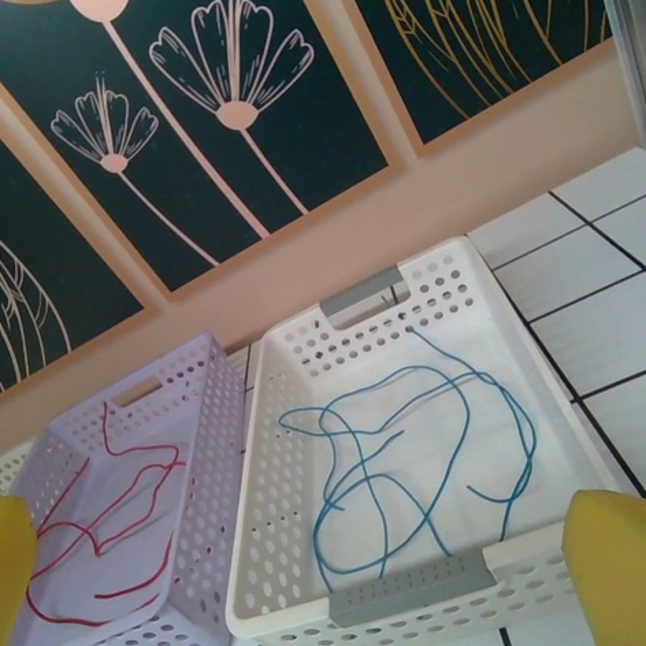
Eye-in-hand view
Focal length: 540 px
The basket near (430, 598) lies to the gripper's right.
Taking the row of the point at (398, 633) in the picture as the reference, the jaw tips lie above it.
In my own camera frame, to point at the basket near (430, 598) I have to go down.
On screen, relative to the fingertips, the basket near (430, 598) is lower.
